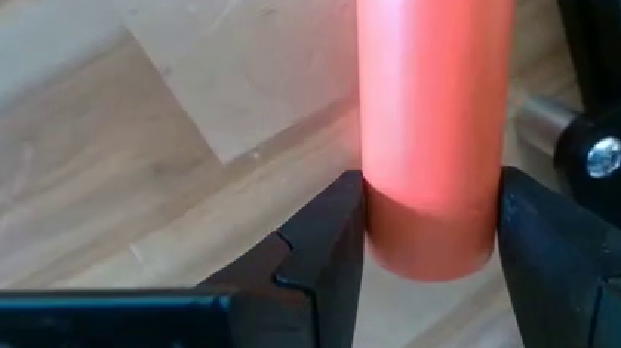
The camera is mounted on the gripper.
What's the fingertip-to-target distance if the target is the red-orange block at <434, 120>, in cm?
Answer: 2.8 cm
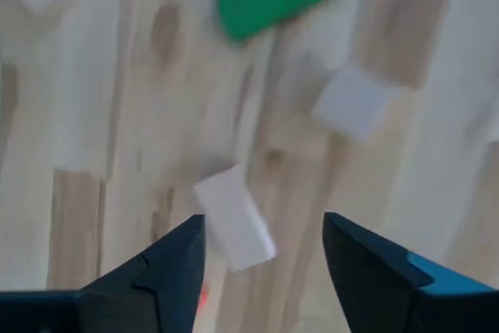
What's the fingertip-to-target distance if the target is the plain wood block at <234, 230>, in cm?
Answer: 8.7 cm
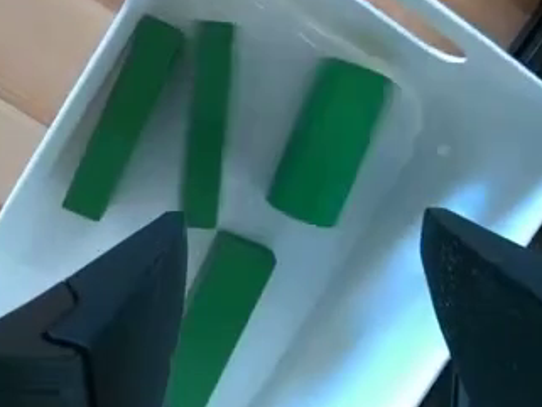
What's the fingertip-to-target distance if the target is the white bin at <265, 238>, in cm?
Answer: 12.9 cm
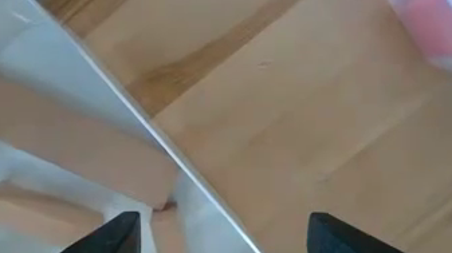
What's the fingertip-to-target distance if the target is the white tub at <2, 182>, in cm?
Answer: 18.0 cm
